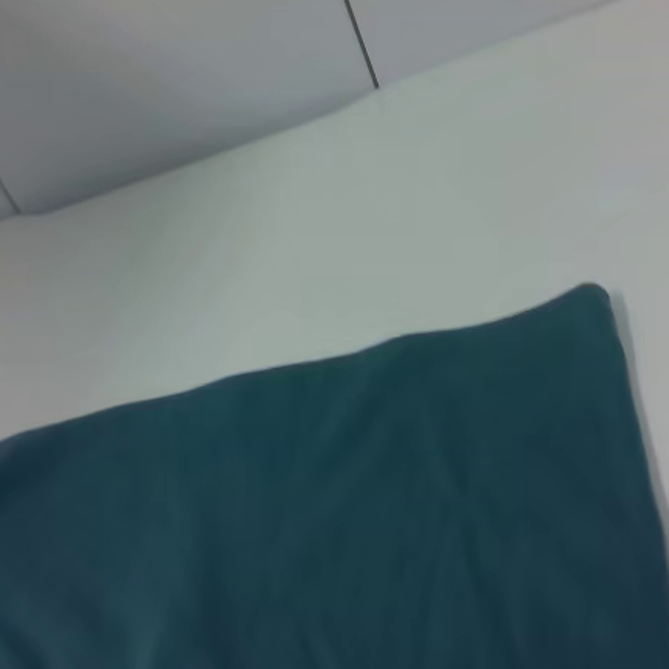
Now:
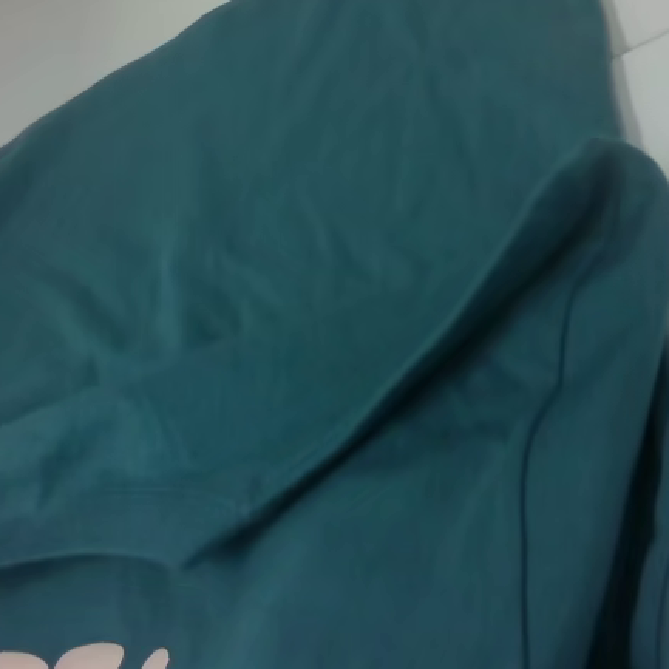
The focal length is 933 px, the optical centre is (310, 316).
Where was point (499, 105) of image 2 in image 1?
[544, 590]
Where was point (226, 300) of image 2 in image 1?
out of view
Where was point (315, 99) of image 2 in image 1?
[338, 511]
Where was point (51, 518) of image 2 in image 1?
out of view
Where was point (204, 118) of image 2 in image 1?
[212, 491]
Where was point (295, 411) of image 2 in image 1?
out of view
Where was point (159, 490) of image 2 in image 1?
out of view
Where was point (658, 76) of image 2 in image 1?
out of view
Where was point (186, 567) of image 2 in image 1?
out of view
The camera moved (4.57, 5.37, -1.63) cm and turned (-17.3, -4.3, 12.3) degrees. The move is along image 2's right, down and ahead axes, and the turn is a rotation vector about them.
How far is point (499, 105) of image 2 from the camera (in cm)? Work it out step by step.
Match in image 1: (544, 590)
Lens distortion: small
Corrected for the turn = (544, 590) rotated by (17.3, 4.3, -12.3) degrees = (634, 243)
Shift in y = 243 - 105 = 138 px
Pixels from centre = 243 - 316 = -73 px
Depth = (focal length * move down - pixels from centre * move ahead) / shift = (933 * 5.37 - (-73) * (-1.63)) / 138 = (5010.21 - 118.99) / 138 = 4891.22 / 138 = 35.4 cm
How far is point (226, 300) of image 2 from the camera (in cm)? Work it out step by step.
Match in image 1: out of view, so can't triangulate
Depth ≈ 39.1 cm
